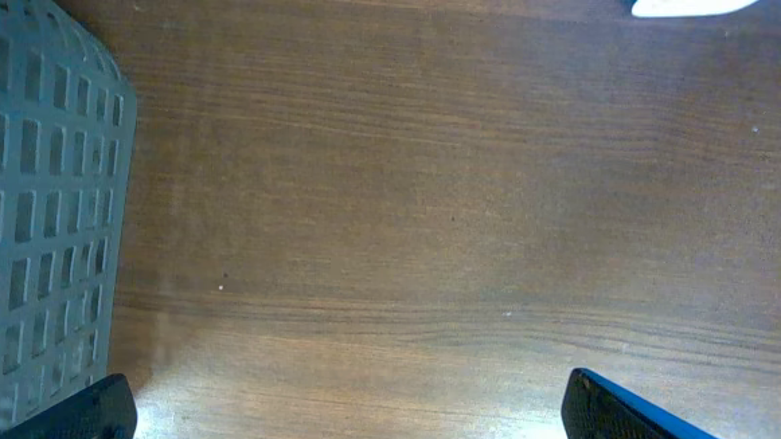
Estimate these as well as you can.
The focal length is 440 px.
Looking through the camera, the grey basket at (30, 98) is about 222 mm away.
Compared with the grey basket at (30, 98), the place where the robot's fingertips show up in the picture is lower.
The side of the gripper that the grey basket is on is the left.
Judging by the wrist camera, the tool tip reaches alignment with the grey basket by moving up.
